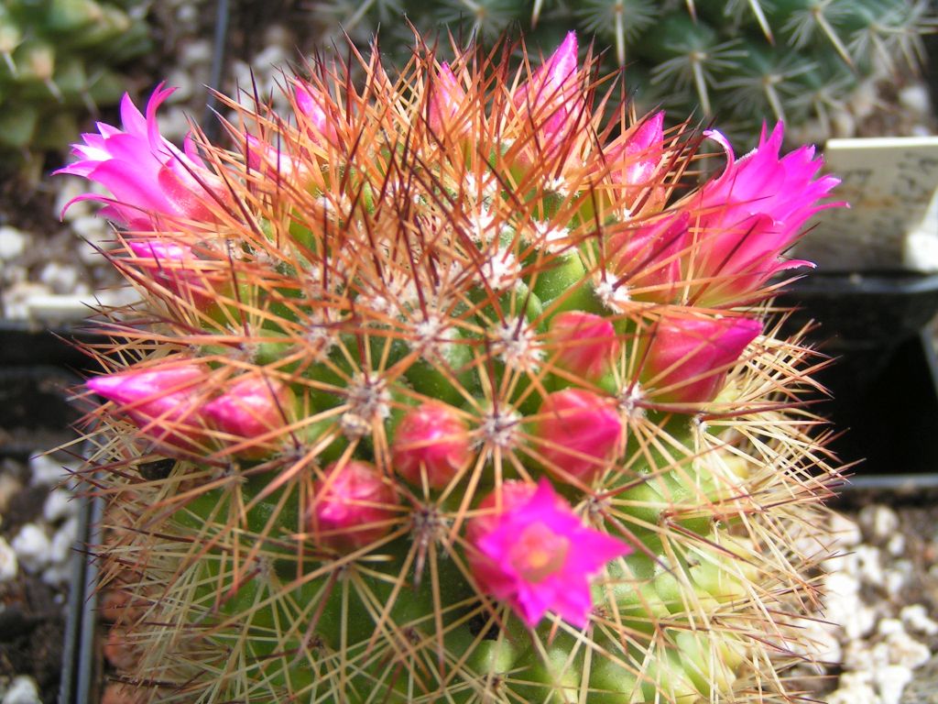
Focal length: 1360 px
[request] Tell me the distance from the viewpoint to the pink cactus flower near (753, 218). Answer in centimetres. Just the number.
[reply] 11.9
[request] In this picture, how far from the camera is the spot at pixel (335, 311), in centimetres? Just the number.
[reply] 11.1
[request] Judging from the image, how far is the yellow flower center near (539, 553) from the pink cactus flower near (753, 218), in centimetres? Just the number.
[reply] 4.0
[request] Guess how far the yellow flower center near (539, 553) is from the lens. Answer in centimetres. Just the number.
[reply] 9.7
